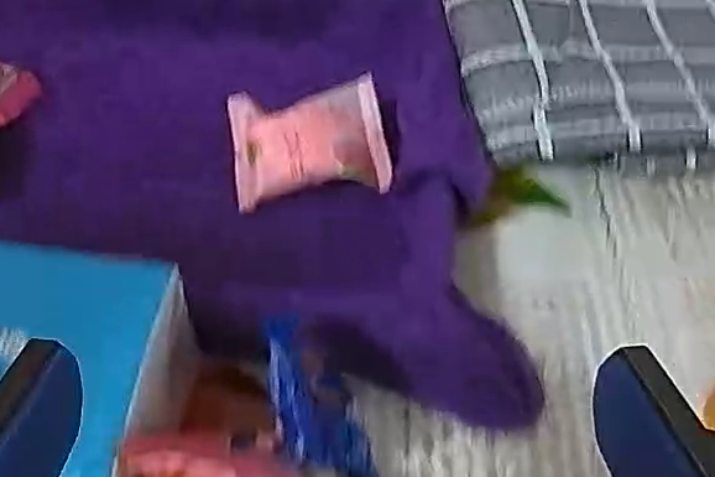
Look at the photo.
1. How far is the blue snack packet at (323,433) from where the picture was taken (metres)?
I'd say 0.220 metres.
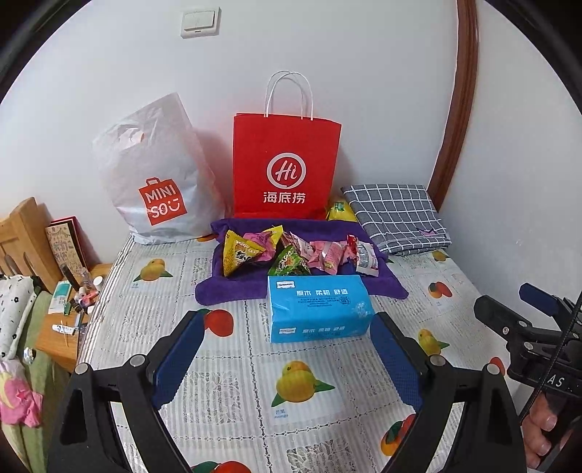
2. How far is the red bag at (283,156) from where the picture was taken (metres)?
I'd say 0.438 metres.
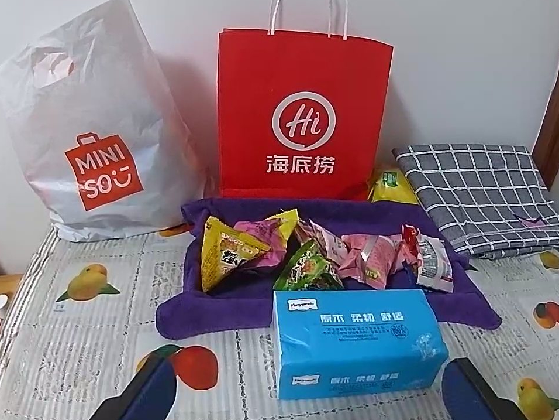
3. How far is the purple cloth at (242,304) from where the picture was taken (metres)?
I'd say 0.355 metres.
